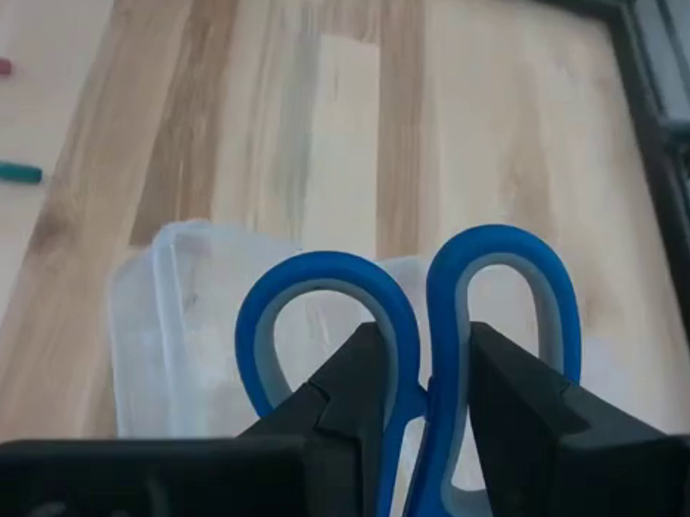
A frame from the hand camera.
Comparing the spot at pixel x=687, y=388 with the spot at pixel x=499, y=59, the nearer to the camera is the spot at pixel x=687, y=388.
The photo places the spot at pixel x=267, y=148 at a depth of two hundred ninety-nine millimetres.
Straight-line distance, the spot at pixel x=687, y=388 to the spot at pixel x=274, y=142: three hundred seventeen millimetres.
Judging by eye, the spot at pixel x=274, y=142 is three hundred two millimetres from the camera.
